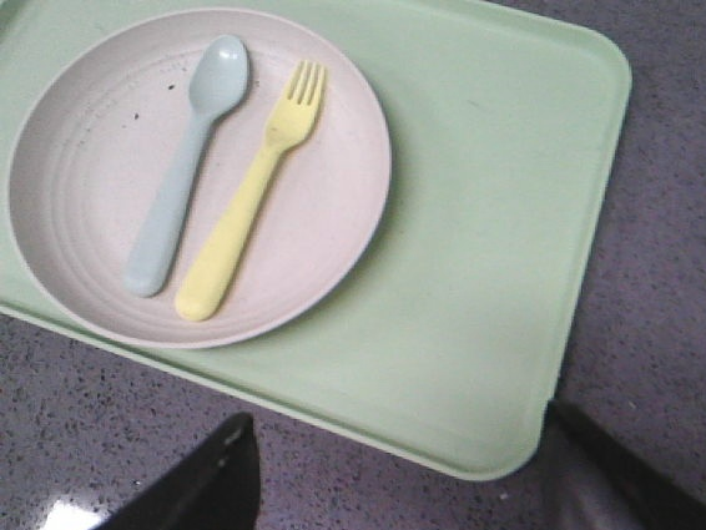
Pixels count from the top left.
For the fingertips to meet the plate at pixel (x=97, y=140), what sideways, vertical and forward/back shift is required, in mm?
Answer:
171 to the left, 25 up, 254 forward
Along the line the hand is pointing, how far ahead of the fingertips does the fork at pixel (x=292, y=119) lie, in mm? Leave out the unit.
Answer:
259
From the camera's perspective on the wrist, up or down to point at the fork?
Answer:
up
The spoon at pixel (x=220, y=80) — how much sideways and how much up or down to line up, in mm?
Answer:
105 to the left, 57 up
